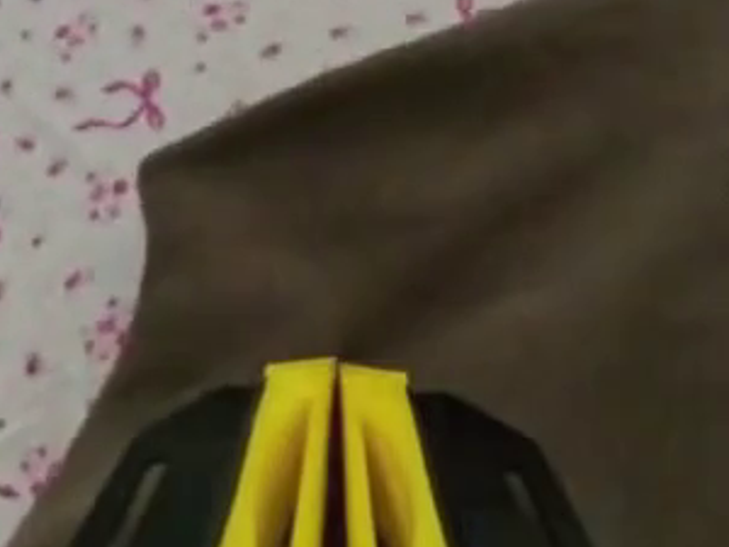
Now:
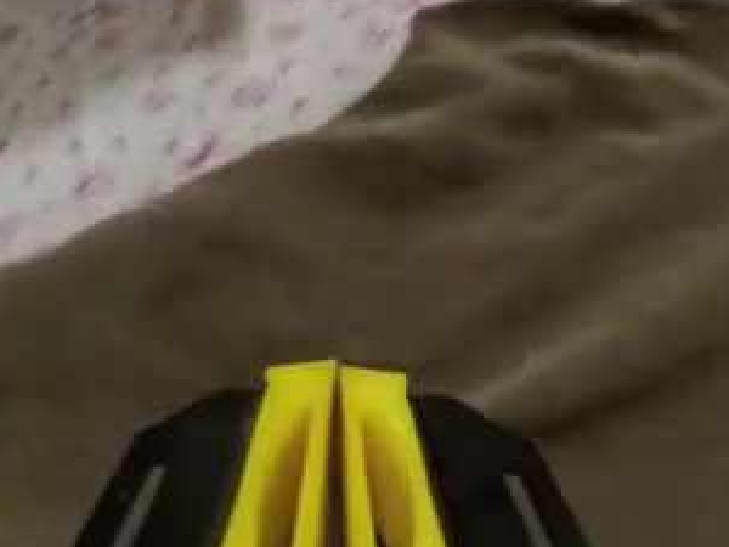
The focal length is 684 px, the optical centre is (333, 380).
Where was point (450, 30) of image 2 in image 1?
[199, 190]
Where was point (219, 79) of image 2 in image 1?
out of view
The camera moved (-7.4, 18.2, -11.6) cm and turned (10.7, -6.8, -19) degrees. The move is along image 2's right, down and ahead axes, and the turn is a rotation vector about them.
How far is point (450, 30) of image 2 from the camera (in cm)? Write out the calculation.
Match in image 1: (199, 190)
Lens distortion: too large to triangulate
Depth ≈ 38.6 cm
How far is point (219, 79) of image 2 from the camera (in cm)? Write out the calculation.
Match in image 1: out of view, so can't triangulate
Depth ≈ 42.5 cm
